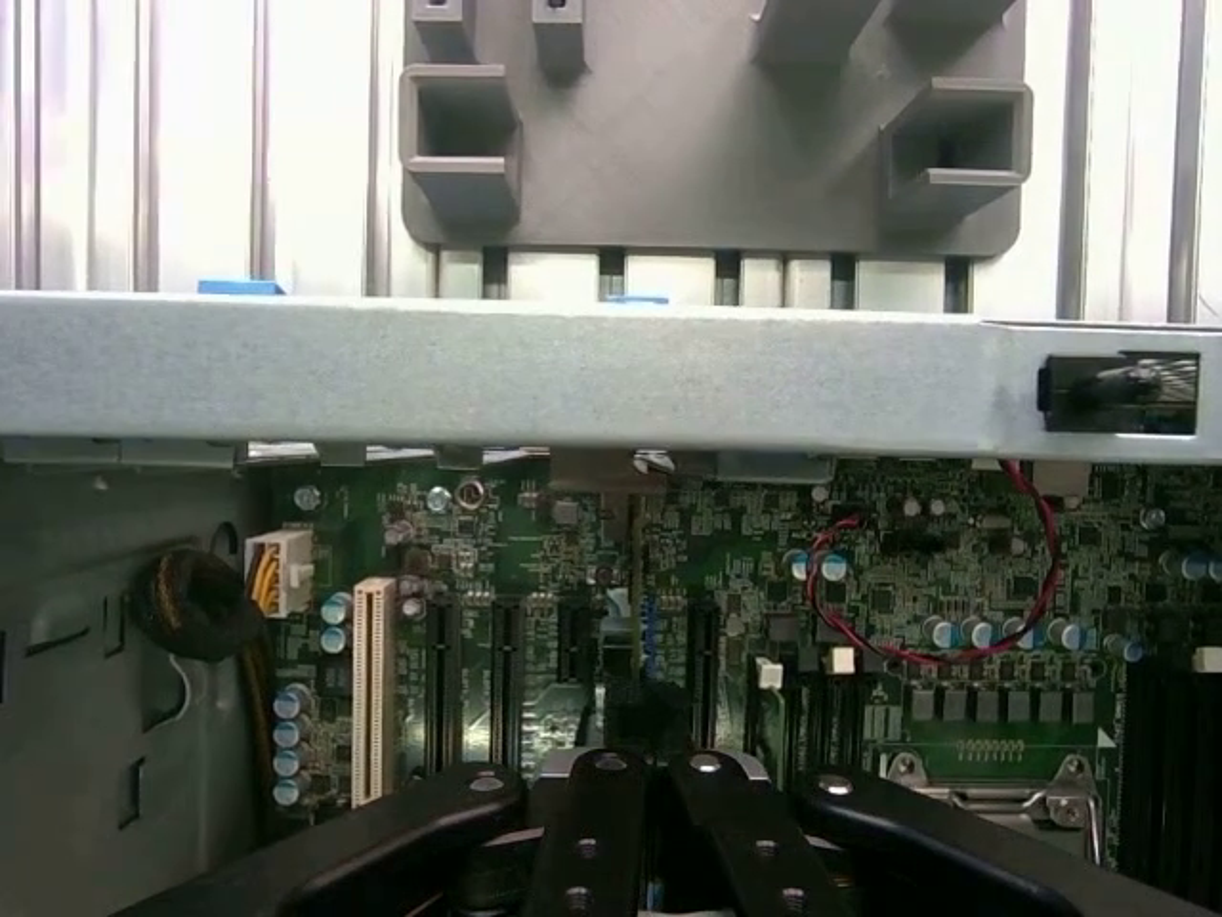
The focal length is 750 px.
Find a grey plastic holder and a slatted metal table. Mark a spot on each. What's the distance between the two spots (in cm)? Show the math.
Grey plastic holder: pixel (707, 115), depth ≈ 25.4 cm
Slatted metal table: pixel (193, 155), depth ≈ 25.7 cm
Offset across the image ≈ 17.7 cm
Depth offset = 25.7 - 25.4 = 0.3 cm
Distance = √(offset across the image² + depth offset²) = √(17.7² + 0.3²) = 17.7 cm
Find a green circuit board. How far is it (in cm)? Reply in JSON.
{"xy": [764, 575], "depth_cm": 24.0}
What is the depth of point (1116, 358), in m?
0.09
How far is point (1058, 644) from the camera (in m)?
0.24
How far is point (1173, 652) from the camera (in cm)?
23.7
